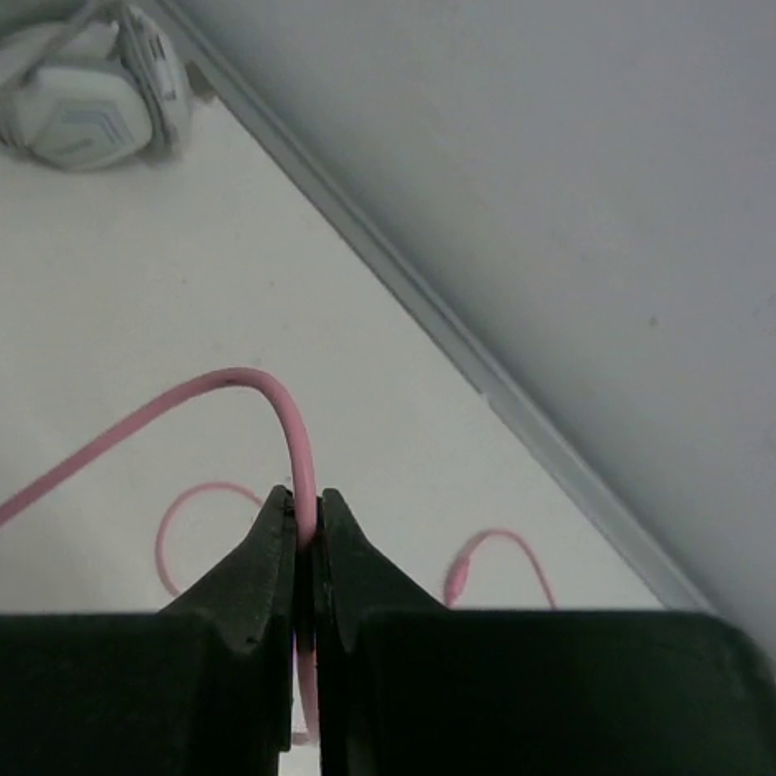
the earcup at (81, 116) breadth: 0.107 metres
